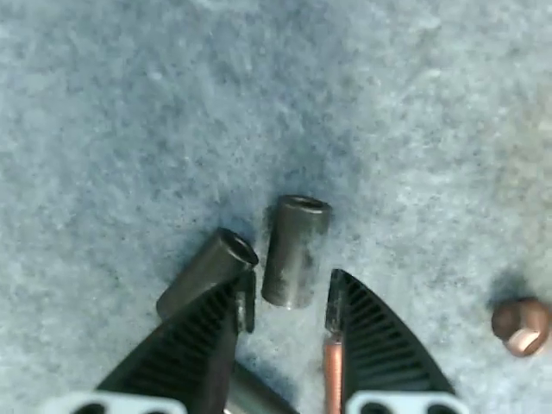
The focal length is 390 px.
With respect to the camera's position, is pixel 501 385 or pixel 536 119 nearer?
pixel 536 119

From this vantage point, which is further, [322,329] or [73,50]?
[322,329]

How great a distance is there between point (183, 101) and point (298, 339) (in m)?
0.094

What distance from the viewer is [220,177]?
0.131 meters

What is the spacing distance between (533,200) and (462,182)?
0.025 meters

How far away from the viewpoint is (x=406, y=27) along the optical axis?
11.9cm

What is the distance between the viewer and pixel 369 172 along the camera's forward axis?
0.130 m

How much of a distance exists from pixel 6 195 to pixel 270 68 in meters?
0.099

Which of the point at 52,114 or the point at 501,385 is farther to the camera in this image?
the point at 501,385

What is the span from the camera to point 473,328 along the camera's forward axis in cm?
14.5

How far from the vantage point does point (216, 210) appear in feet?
0.439

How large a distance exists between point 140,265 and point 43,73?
0.227ft

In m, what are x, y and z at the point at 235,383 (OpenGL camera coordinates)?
(-0.017, -0.061, -0.136)

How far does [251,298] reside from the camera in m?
0.114

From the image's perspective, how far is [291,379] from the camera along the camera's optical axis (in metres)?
0.150

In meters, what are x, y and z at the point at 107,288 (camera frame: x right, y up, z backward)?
(-0.064, -0.029, -0.141)

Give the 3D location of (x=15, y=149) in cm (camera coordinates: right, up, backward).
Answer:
(-9.0, 1.9, -12.9)

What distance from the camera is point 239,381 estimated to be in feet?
0.451

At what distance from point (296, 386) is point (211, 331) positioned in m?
0.068

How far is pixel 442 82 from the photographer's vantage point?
0.404 ft
